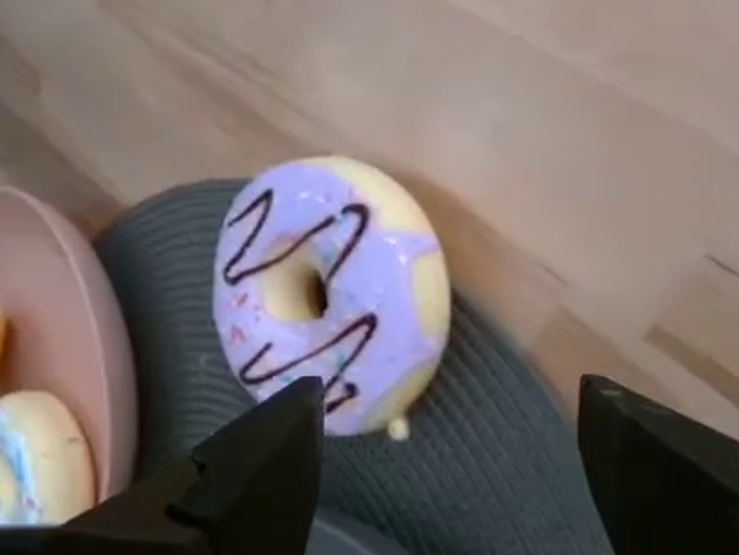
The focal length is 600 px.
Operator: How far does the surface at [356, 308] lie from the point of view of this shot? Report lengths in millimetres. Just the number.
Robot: 164
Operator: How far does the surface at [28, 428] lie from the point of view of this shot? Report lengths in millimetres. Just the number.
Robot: 279
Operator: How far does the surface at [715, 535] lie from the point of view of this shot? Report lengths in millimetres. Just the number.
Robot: 64
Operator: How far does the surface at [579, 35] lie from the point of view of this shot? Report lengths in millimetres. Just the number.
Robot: 157
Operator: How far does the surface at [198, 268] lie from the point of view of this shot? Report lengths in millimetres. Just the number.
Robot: 258
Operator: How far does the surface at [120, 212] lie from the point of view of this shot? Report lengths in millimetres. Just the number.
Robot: 300
